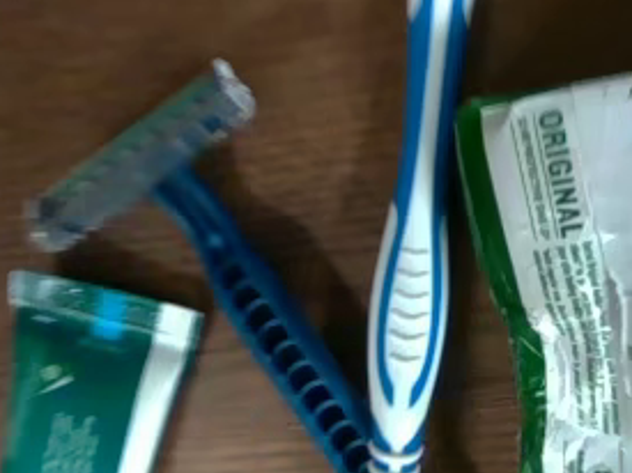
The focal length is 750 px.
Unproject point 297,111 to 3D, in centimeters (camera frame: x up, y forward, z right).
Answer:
(2.3, 13.8, -0.3)

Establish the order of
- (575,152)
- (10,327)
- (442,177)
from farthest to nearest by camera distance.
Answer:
(10,327) > (442,177) > (575,152)

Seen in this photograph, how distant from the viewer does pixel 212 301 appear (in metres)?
0.145

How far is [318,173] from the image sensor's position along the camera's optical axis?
138 millimetres

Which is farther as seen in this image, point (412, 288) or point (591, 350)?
point (412, 288)

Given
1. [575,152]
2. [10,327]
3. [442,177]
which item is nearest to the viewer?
[575,152]

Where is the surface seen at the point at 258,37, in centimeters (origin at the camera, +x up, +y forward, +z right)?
(3.6, 13.7, -1.0)

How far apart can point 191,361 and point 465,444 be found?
5.5cm

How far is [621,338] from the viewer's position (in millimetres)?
103

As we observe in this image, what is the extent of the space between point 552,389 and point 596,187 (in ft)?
0.106

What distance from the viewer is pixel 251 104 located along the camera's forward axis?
139 mm

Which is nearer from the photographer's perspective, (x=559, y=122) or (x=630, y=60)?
(x=559, y=122)

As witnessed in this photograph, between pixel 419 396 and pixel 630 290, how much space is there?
4.1cm

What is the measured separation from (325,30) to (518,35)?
0.112ft

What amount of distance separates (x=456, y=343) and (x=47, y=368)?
7.5 cm

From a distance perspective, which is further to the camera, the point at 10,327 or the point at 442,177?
the point at 10,327

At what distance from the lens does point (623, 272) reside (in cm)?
10.1

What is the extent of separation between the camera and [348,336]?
141 millimetres

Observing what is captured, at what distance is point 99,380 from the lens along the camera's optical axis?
14.2 centimetres

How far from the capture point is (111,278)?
14.8cm

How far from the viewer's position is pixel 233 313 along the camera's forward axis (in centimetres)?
13.6

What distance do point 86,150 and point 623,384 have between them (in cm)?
10.4

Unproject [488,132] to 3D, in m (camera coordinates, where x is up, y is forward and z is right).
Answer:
(0.015, 0.106, 0.025)
